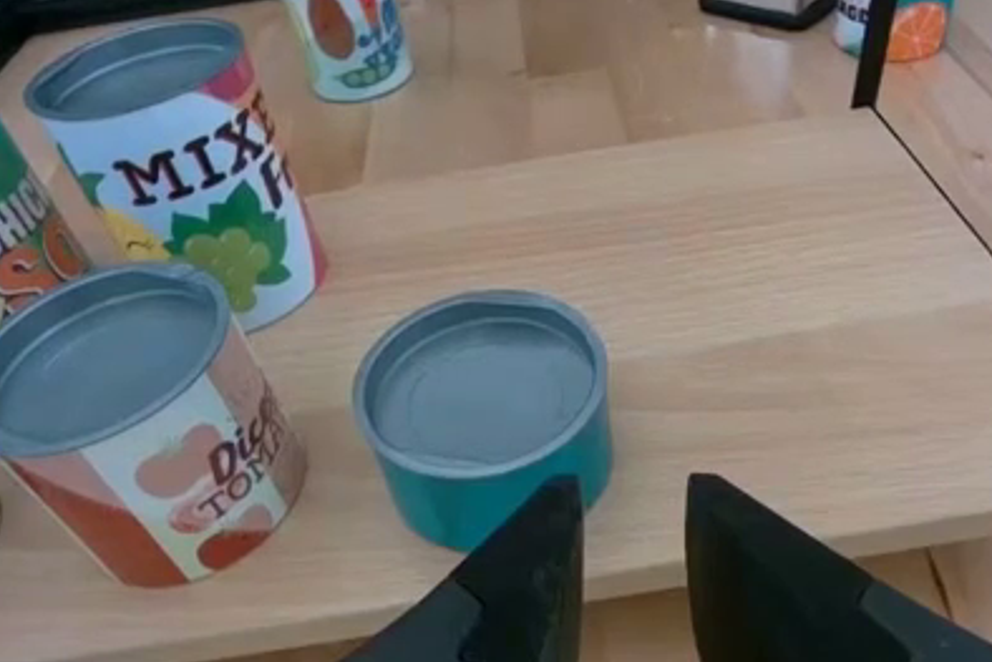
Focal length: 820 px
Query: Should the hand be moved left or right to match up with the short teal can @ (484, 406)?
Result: left
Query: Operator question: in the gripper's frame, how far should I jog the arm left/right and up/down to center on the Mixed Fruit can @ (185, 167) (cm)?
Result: 11.8 cm left, 2.9 cm up
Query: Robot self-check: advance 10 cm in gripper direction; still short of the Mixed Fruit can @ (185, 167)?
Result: yes
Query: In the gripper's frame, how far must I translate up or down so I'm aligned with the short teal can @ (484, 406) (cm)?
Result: 2.5 cm down
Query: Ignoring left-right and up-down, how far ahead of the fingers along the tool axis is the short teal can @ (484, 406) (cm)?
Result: 9.4 cm
